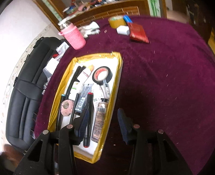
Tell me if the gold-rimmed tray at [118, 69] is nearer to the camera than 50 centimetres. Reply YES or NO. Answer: YES
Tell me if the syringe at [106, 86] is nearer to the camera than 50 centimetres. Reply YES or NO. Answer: YES
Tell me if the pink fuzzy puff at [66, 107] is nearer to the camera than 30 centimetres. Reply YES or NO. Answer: YES
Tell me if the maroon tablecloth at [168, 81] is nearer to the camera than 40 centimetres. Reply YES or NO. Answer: YES
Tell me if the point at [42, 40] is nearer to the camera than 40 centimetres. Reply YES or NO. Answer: NO
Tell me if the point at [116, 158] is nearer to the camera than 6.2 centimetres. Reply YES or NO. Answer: NO
